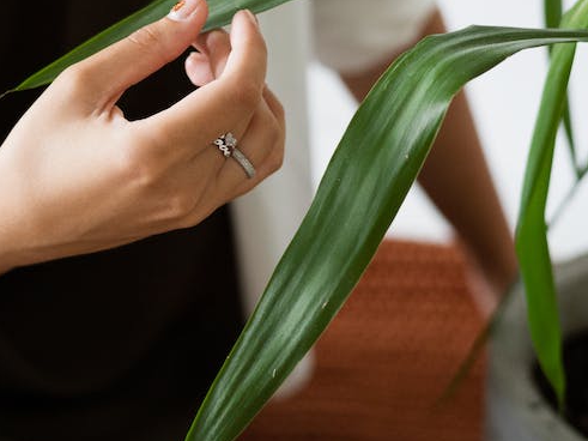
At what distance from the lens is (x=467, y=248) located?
3.57ft

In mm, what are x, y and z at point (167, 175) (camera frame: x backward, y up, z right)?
(-498, 19, -54)

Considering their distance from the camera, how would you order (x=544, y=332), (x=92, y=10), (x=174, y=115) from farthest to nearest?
(x=92, y=10), (x=544, y=332), (x=174, y=115)

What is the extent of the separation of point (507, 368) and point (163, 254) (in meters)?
0.33

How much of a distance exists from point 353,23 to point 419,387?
44 centimetres

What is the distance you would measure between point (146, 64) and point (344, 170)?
0.13 meters

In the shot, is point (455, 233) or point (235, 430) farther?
point (455, 233)

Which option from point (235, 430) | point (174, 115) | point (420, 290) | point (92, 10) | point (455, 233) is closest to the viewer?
point (235, 430)

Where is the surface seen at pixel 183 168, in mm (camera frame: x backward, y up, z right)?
(-502, 23, -48)

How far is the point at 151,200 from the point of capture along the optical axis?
51cm

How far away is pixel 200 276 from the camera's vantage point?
985 millimetres

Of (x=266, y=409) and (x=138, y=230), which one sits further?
(x=266, y=409)

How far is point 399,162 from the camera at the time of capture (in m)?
0.40

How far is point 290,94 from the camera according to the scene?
0.91 meters

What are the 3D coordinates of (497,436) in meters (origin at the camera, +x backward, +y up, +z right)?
(-0.71, -0.13, 0.12)

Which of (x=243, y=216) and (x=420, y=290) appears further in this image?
(x=420, y=290)

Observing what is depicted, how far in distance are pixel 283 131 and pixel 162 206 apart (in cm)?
7

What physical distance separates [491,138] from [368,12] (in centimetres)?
70

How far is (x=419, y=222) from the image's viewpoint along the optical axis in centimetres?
160

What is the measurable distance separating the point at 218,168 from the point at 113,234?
0.06 meters

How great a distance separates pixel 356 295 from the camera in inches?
53.7

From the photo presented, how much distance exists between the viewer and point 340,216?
0.41m

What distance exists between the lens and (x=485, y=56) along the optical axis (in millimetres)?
426
